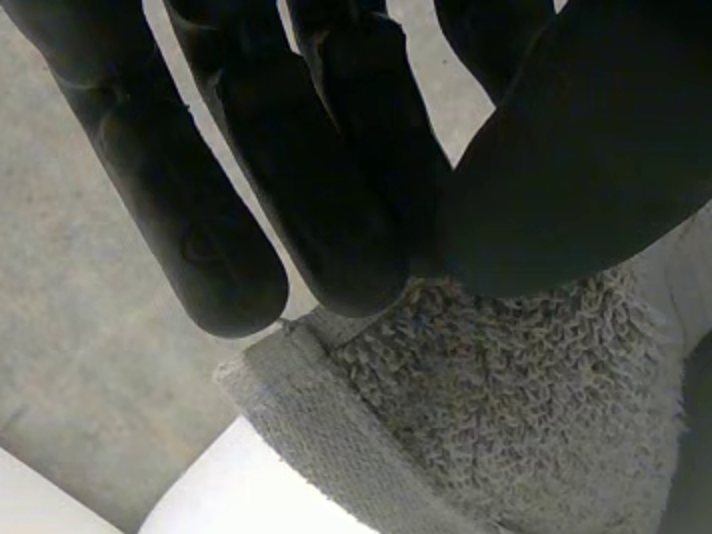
Q: Find the distance between pixel x=703, y=455 and the camera.
A: 211 millimetres
Q: Does pixel x=123, y=423 lie beyond 1000 millimetres of the camera? Reply YES or NO.
A: NO
Q: I'd like to know the distance between pixel x=193, y=471 and pixel x=123, y=423.
A: 72 millimetres
Q: Judge whether pixel x=31, y=259 lies more than 1000 millimetres away from the camera. Reply YES or NO.
A: NO
Q: From this vantage point, how far off is pixel x=35, y=369?
A: 666 millimetres
Q: what is distance of pixel x=193, y=471 to the camera
A: 682 millimetres
Q: How far does pixel x=49, y=525 lie from the point of view of this shot?
A: 614 millimetres
Q: Depth to pixel x=249, y=429, please.
A: 649 millimetres
